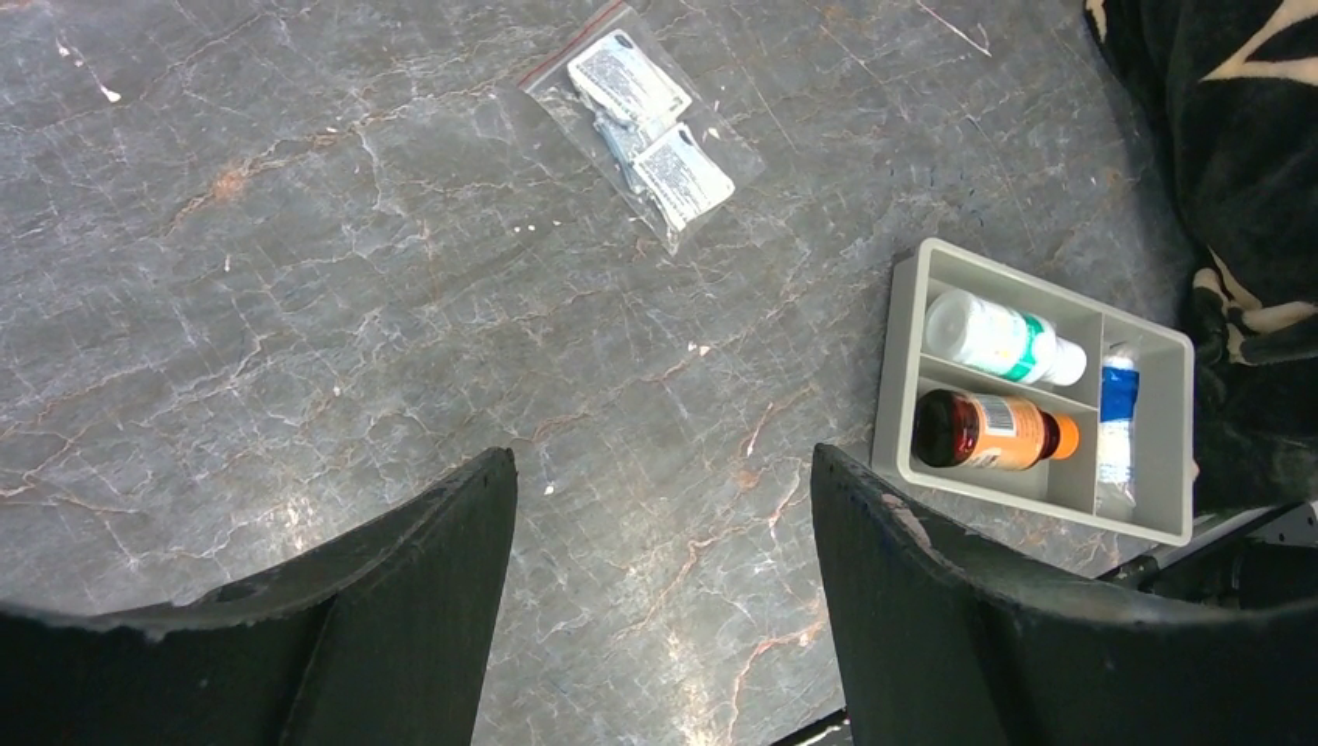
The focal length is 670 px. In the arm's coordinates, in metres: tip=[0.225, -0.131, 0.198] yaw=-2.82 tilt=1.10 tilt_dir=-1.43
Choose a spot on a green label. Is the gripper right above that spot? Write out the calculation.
Green label: at (1028, 361)
Where the gripper would land: (532, 482)
Error right in the picture ≈ 0.279 m
Error up in the picture ≈ 0.071 m
Picture right, in the arm's axes = (cos(yaw), sin(yaw)) = (cos(-2.82), sin(-2.82)) = (-0.949, -0.316)
Picture up, in the arm's axes = (-sin(yaw), cos(yaw)) = (0.316, -0.949)
Move = error right × picture right + error up × picture up = 0.279 × (-0.949, -0.316) + 0.071 × (0.316, -0.949) = (-0.242, -0.156) m
Goal = tip + move = (0.225, -0.131) + (-0.242, -0.156) = (-0.017, -0.287) m
Length of the move = √((-0.242)² + (-0.156)²) = 0.288 m
Lined up (within 0.02 m)? 0.288 ≥ 0.02, so no
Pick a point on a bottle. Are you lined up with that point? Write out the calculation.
Bottle: at (976, 431)
Where the gripper would land: (532, 482)
Error right in the picture ≈ 0.234 m
Error up in the picture ≈ 0.028 m
Picture right, in the arm's axes = (cos(yaw), sin(yaw)) = (cos(-2.82), sin(-2.82)) = (-0.949, -0.316)
Picture up, in the arm's axes = (-sin(yaw), cos(yaw)) = (0.316, -0.949)
Move = error right × picture right + error up × picture up = 0.234 × (-0.949, -0.316) + 0.028 × (0.316, -0.949) = (-0.213, -0.101) m
Goal = tip + move = (0.225, -0.131) + (-0.213, -0.101) = (0.012, -0.232) m
Length of the move = √((-0.213)² + (-0.101)²) = 0.236 m
Lined up (within 0.02 m)? 0.236 ≥ 0.02, so no
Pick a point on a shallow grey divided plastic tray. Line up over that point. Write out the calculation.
Shallow grey divided plastic tray: at (1049, 490)
Where the gripper would land: (532, 482)
Error right in the picture ≈ 0.333 m
Error up in the picture ≈ -0.003 m
Picture right, in the arm's axes = (cos(yaw), sin(yaw)) = (cos(-2.82), sin(-2.82)) = (-0.949, -0.316)
Picture up, in the arm's axes = (-sin(yaw), cos(yaw)) = (0.316, -0.949)
Move = error right × picture right + error up × picture up = 0.333 × (-0.949, -0.316) + (-0.003) × (0.316, -0.949) = (-0.317, -0.102) m
Goal = tip + move = (0.225, -0.131) + (-0.317, -0.102) = (-0.092, -0.233) m
Length of the move = √((-0.317)² + (-0.102)²) = 0.333 m
Lined up before moving (within 0.02 m)? 0.333 ≥ 0.02, so no
